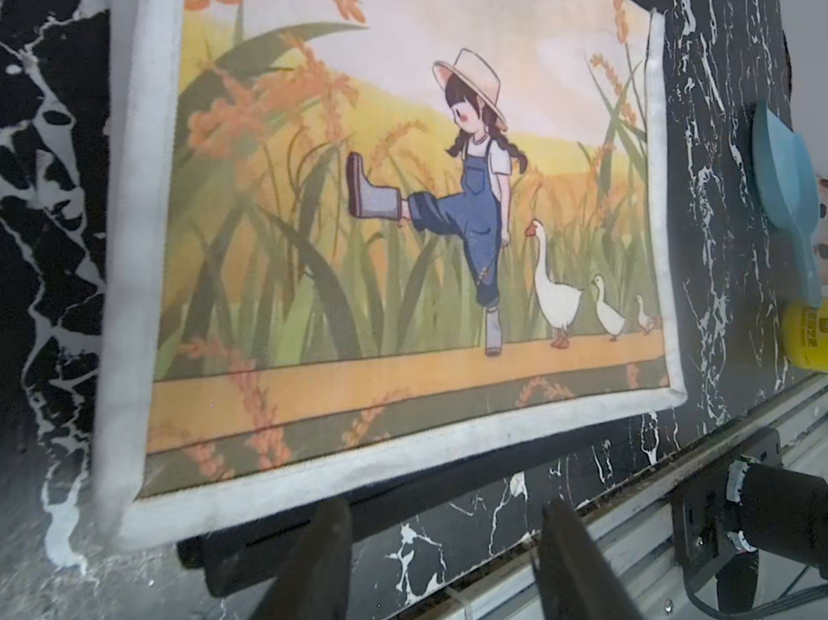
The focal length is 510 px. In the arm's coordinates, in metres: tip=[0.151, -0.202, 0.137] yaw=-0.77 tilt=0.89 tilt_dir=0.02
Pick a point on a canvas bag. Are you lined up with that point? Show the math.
Canvas bag: pixel (301, 374)
Where the gripper would land, going straight down: (254, 429)
Offset right in the image: about 0.016 m
Offset up in the image: about 0.015 m
Image right, in the arm's axes = (cos(yaw), sin(yaw)) = (cos(-0.77), sin(-0.77)) = (0.718, -0.696)
Image up, in the arm's axes = (-sin(yaw), cos(yaw)) = (0.696, 0.718)
Move = offset right * image right + offset up * image up = 0.016 * (0.718, -0.696) + 0.015 * (0.696, 0.718) = (0.022, 0.000) m
Goal = tip + move = (0.151, -0.202) + (0.022, 0.000) = (0.173, -0.202) m
Length of the move = sqrt(0.022^2 + 0.000^2) = 0.022 m
Lined up (within 0.02 m)? 0.022 >= 0.02, so no
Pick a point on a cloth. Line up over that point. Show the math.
Cloth: pixel (462, 214)
Where the gripper would land, going straight down: (254, 429)
Offset right in the image: about 0.095 m
Offset up in the image: about 0.078 m
Image right, in the arm's axes = (cos(yaw), sin(yaw)) = (cos(-0.77), sin(-0.77)) = (0.718, -0.696)
Image up, in the arm's axes = (-sin(yaw), cos(yaw)) = (0.696, 0.718)
Move = offset right * image right + offset up * image up = 0.095 * (0.718, -0.696) + 0.078 * (0.696, 0.718) = (0.122, -0.010) m
Goal = tip + move = (0.151, -0.202) + (0.122, -0.010) = (0.273, -0.212) m
Length of the move = sqrt(0.122^2 + (-0.010)^2) = 0.122 m
Lined up to begin with (within 0.02 m)? 0.122 >= 0.02, so no
